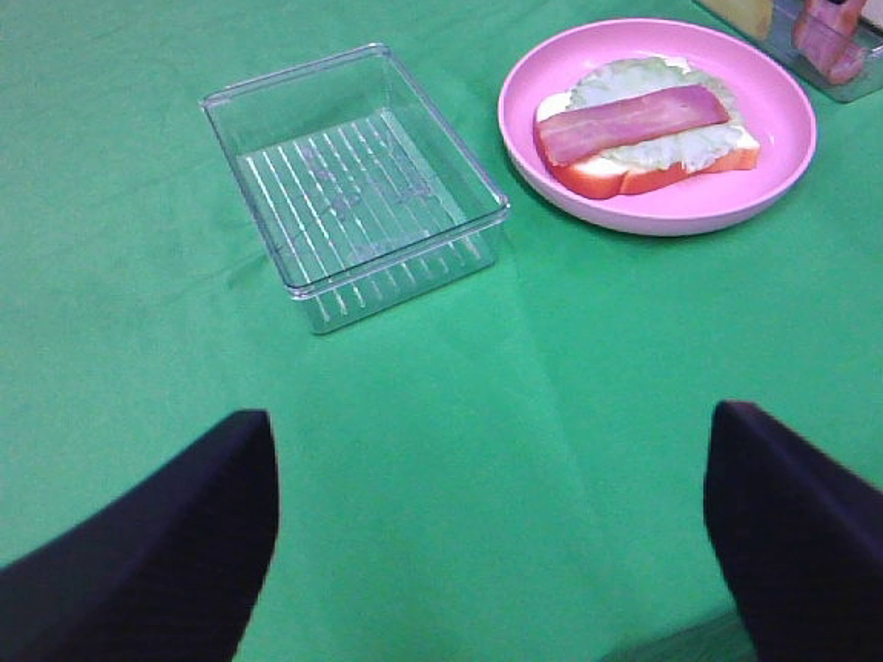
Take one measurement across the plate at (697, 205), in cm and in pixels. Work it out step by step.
Real size ≈ 20.7 cm
Edges: (499, 127), (816, 127)
Size in pixels = 816 - 499 = 317 px
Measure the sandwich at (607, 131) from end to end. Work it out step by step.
Real size ≈ 14.2 cm
Edges: (538, 147), (736, 103)
Size in pixels = √((736 - 538)² + (147 - 103)²) = 203 px
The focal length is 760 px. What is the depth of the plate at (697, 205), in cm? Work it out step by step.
Distance from the camera = focal length × real size / size in pixels = 760 × 20.7 / 317 = 49.6 cm
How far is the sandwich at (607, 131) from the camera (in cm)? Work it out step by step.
Distance from the camera = focal length × real size / size in pixels = 760 × 14.2 / 203 = 53.2 cm
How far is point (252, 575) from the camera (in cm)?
10.9
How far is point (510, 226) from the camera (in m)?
0.488
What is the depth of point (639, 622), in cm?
33.3
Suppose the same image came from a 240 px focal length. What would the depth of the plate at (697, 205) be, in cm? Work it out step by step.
Distance from the camera = focal length × real size / size in pixels = 240 × 20.7 / 317 = 15.7 cm
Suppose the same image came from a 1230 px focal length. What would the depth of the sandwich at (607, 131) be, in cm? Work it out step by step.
Distance from the camera = focal length × real size / size in pixels = 1230 × 14.2 / 203 = 86.0 cm
